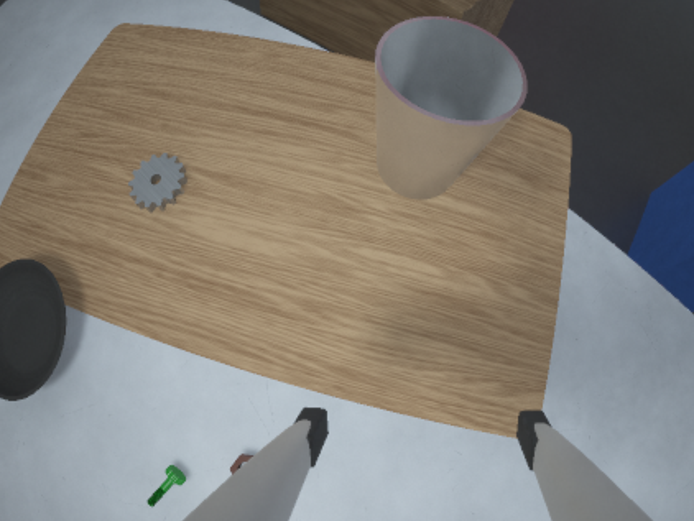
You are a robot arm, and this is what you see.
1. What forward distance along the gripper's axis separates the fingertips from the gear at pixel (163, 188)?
~14.3 centimeters
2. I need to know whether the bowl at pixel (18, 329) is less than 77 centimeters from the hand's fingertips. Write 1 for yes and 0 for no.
1
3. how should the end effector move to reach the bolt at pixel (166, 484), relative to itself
left: 15.9 centimeters, down: 8.8 centimeters, forward: 6.0 centimeters
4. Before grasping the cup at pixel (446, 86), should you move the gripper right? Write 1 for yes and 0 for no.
1
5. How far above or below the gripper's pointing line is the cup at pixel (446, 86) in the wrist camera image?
up: 16.3 centimeters
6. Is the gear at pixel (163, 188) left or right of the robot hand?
left
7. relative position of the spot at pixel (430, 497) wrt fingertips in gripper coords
right: 0.5 centimeters, down: 10.8 centimeters, forward: 10.0 centimeters
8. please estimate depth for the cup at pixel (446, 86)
~28.1 centimeters
